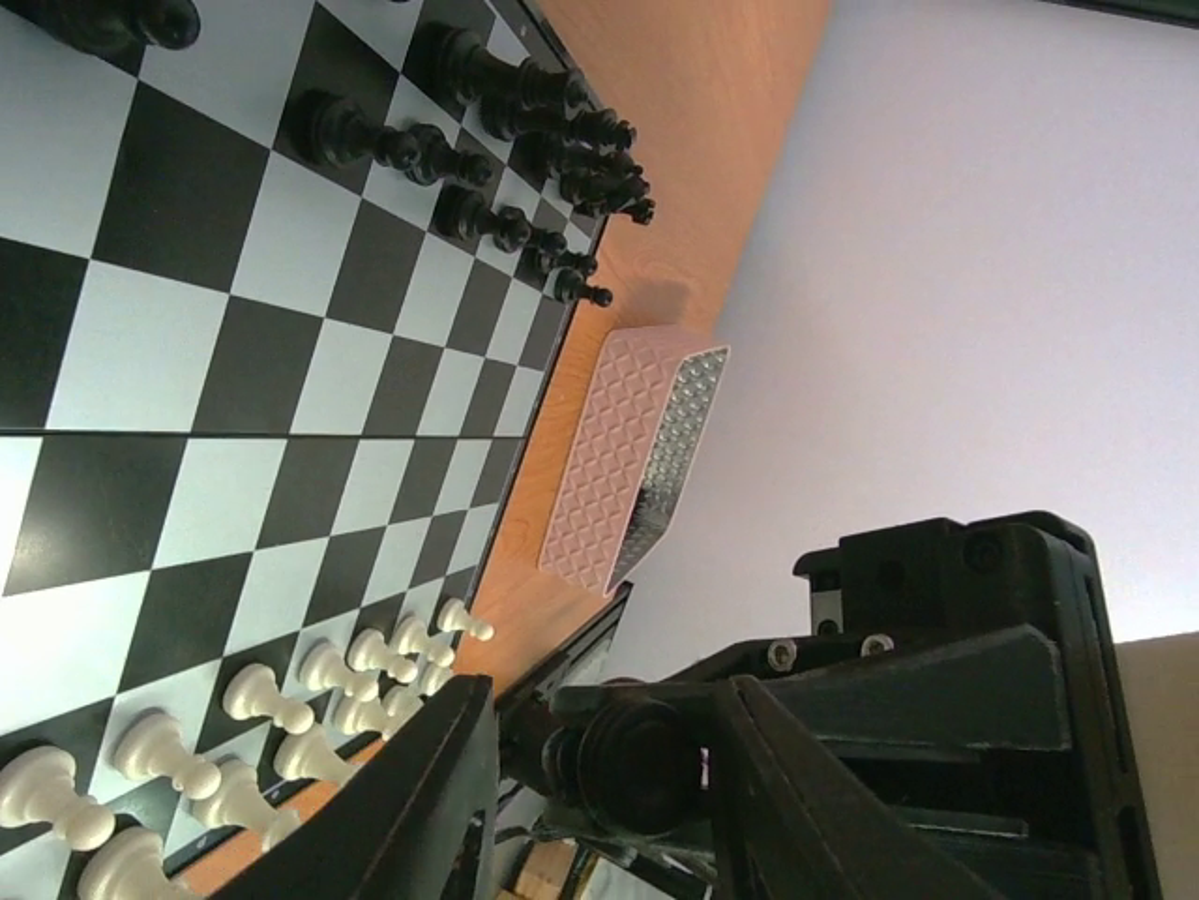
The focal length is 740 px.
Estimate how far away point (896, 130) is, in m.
0.748
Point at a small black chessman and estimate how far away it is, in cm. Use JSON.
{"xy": [347, 135], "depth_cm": 16.0}
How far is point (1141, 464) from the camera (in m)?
0.697
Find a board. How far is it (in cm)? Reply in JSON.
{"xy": [272, 389], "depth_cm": 17.9}
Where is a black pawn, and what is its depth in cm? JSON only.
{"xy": [463, 216], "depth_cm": 21.9}
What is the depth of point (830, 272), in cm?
77.5
